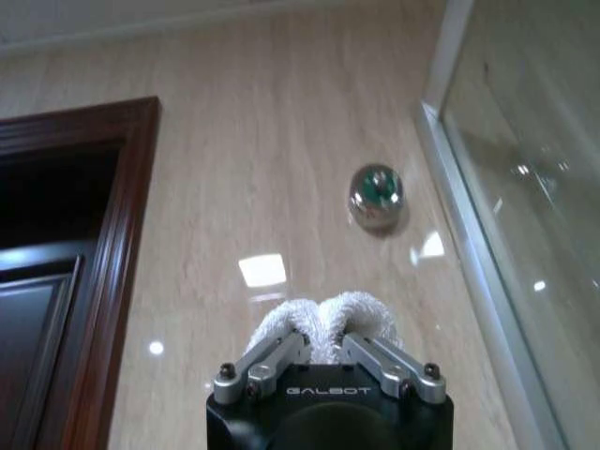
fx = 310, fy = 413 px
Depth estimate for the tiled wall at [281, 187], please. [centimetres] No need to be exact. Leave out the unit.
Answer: 53
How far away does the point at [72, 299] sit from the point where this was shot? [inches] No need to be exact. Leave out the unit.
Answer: 23
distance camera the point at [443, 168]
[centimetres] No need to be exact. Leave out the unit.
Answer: 50
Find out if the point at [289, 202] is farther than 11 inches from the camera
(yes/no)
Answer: yes
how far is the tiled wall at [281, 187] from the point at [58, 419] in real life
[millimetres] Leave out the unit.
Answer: 466
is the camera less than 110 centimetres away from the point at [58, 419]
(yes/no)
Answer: yes
